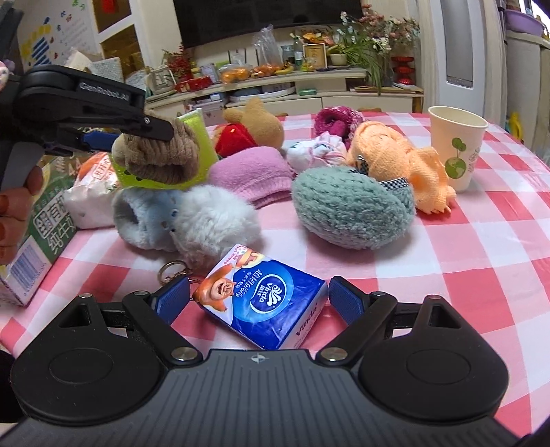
Do you have the paper cup in sight? Write 1 for yes and 0 for no.
Answer: 1
I need the actual distance from the spot at (x=149, y=383) to the spot at (x=124, y=42), not the on-screen one. A rough figure will do. Answer in a sentence.
Answer: The actual distance between the spot at (x=149, y=383) and the spot at (x=124, y=42) is close to 94 in.
distance camera the pink knit at (x=254, y=172)
A rough figure will do. Answer in a sentence.
Answer: From the lens, the pink knit at (x=254, y=172) is about 11 in away.
Can you measure the spot at (x=476, y=236) to the orange knit at (x=395, y=155)? A rough figure will do. Answer in a sentence.
Answer: From the spot at (x=476, y=236) to the orange knit at (x=395, y=155) it is 5 in.
